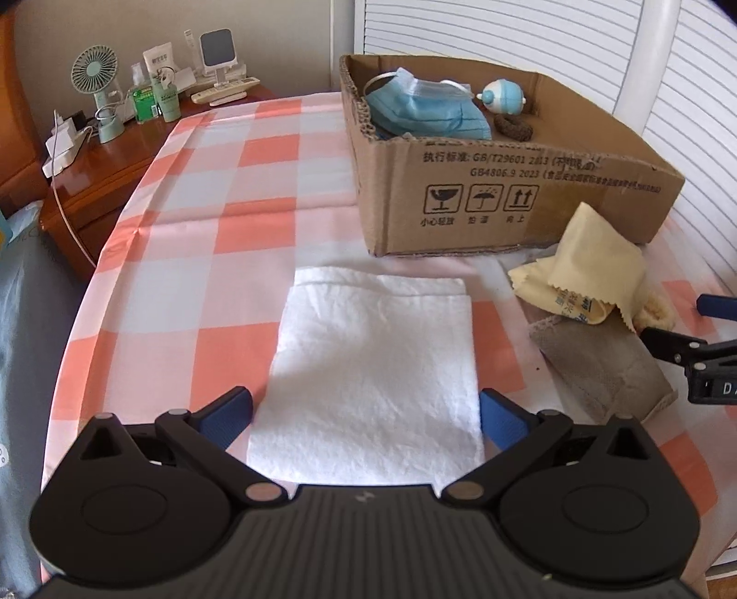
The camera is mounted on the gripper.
Between the wooden nightstand at pixel (92, 184) and the white folded cloth at pixel (373, 368), the lens is nearest to the white folded cloth.
The estimated depth of the surface at (298, 301) from the camera is 172mm.
The surface at (380, 390) appears at a camera distance of 144mm.
In this image, the surface at (412, 316) is behind the surface at (255, 505) by roughly 111mm.
Of the two, the surface at (520, 92) and the surface at (529, 298), the one nearest the camera is the surface at (529, 298).
A straight line from the surface at (255, 505) to the surface at (520, 92) would be 421mm long.
